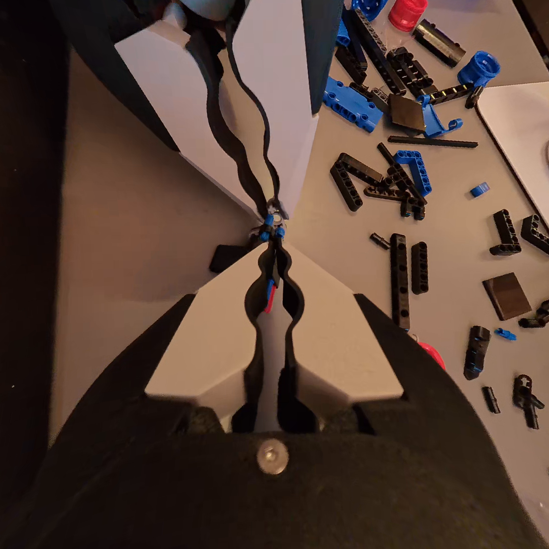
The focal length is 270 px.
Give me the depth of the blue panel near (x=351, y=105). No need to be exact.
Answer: 22 cm
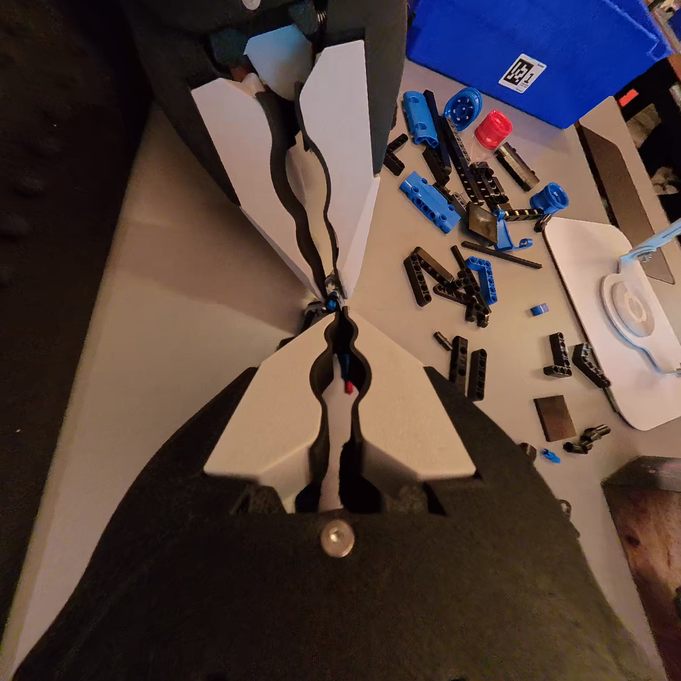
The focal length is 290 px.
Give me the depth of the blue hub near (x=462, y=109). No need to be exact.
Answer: 29 cm
